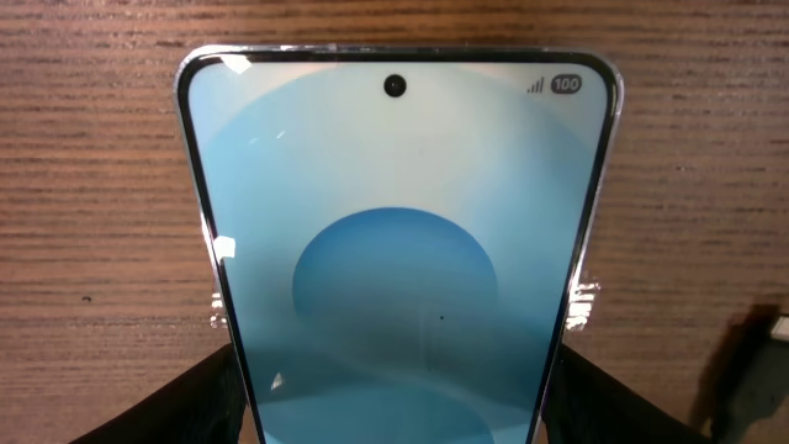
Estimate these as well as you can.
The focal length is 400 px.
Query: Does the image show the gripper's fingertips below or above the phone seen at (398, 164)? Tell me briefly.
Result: In the image, the gripper's fingertips are below the phone seen at (398, 164).
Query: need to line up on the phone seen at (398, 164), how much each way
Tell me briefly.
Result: You'd go 0.1 inches right and 2.0 inches up.
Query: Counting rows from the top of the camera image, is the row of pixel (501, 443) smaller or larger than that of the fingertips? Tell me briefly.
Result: The row number is larger for pixel (501, 443).
